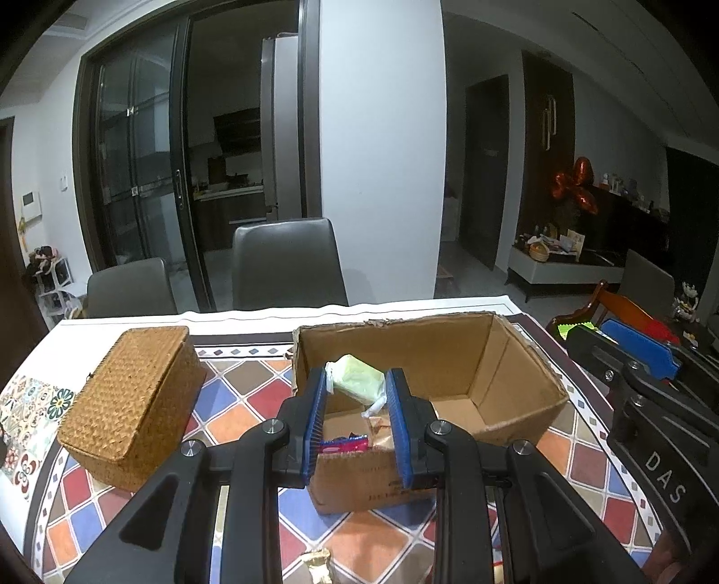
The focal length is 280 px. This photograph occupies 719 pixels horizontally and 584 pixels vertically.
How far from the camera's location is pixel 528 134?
1679 millimetres

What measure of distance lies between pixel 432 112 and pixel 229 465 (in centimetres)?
141.0

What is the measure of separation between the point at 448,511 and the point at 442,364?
0.968ft

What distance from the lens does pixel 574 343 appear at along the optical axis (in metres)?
0.105

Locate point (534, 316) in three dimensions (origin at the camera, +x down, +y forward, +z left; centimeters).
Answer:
(9.2, 185.9, -141.2)

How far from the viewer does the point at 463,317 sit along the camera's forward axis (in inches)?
11.63

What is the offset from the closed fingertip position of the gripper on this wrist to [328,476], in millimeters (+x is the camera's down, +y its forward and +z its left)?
(87, 38, 19)

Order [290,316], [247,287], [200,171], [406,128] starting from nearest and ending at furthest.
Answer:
[290,316], [247,287], [406,128], [200,171]

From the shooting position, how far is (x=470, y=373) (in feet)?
1.134

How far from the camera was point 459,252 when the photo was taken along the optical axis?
316.3cm

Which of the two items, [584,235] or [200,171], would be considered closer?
[584,235]

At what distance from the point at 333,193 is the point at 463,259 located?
2182mm

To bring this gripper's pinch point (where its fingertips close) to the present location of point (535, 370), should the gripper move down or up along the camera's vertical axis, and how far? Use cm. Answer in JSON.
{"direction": "down", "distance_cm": 3.1}

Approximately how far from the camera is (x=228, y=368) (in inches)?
17.15

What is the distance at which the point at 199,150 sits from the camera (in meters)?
2.748

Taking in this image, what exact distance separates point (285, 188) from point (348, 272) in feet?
1.853

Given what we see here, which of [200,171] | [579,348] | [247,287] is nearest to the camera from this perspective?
[579,348]

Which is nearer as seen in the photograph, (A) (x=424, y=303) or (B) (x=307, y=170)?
(A) (x=424, y=303)

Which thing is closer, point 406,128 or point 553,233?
point 406,128

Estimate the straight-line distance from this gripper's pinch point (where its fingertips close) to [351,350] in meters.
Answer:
0.165

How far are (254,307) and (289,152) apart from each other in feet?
2.679

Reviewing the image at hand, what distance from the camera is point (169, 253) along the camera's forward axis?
4.773ft

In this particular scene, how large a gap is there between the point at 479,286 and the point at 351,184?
5.433 ft

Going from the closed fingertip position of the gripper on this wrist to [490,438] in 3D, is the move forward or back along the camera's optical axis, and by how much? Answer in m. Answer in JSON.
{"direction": "forward", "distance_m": 0.043}

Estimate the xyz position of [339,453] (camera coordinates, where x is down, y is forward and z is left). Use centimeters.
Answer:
(9.3, 15.7, 1.1)

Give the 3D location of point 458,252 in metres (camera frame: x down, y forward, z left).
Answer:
(-0.639, 3.128, -1.229)

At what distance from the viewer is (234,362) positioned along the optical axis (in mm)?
449
